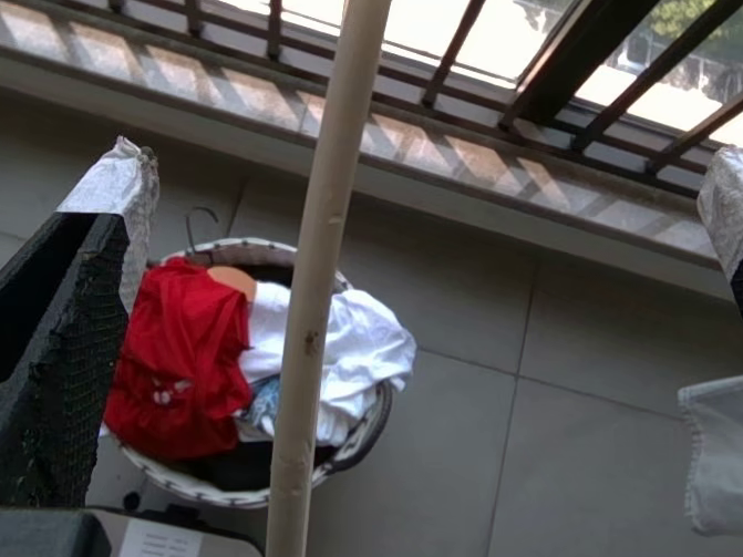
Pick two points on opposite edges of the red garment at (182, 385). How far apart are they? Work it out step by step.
True span ≈ 23.2 cm
Opposite edges: (162, 458), (212, 279)
Span in the image = √((212 − 162)² + (458 − 279)²) = 186 px
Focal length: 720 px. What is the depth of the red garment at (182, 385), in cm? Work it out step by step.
Depth = focal length × true span / span in the image = 720 × 23.2 / 186 = 89.8 cm
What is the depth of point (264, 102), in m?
1.129
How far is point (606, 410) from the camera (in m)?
1.325
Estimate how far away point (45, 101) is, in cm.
134.1
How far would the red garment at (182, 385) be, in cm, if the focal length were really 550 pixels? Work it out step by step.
Depth = focal length × true span / span in the image = 550 × 23.2 / 186 = 68.6 cm
